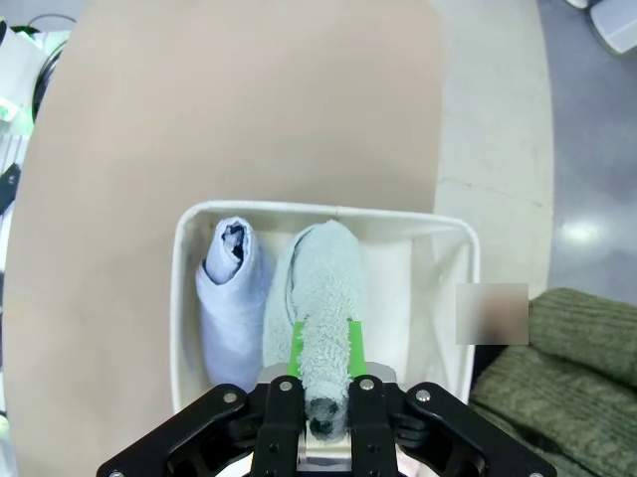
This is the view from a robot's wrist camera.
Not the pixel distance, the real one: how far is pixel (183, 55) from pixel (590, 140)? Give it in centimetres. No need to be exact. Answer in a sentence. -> The Euclidean distance from pixel (183, 55) to pixel (590, 140) measures 217 cm.
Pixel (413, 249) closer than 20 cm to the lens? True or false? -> false
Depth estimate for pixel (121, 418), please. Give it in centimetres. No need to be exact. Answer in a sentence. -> From the look of it, pixel (121, 418) is 40 cm from the camera.
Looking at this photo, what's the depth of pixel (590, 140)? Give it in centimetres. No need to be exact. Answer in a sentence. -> The z-distance from the camera to pixel (590, 140) is 162 cm.
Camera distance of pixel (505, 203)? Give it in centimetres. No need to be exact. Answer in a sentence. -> The distance from the camera to pixel (505, 203) is 148 cm.
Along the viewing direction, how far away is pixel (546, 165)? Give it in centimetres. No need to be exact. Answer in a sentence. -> The camera is separated from pixel (546, 165) by 154 cm.
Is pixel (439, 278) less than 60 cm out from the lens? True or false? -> true
